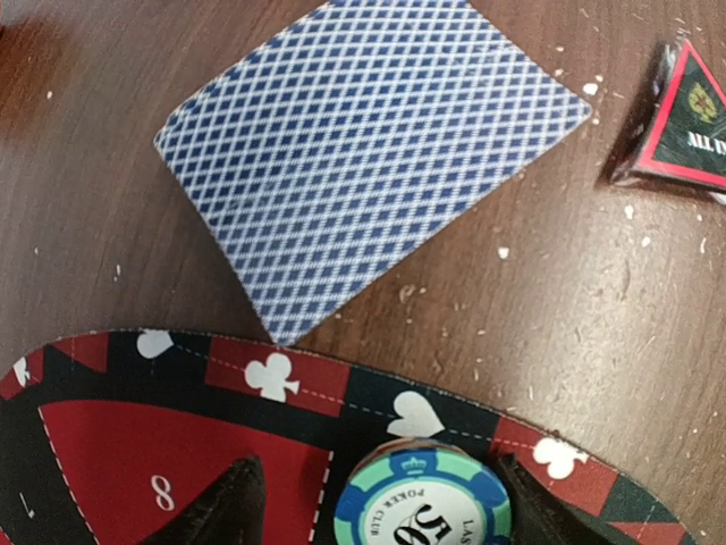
Q1. Which side of the image would the teal-edged chip at (416, 496) move toward on its way to the red-black triangle marker at (682, 147), the left or the right?
A1. right

Q2. I need the image direction: is the teal-edged chip at (416, 496) up or down from the red-black triangle marker at (682, 147) in this shot?
A2. down

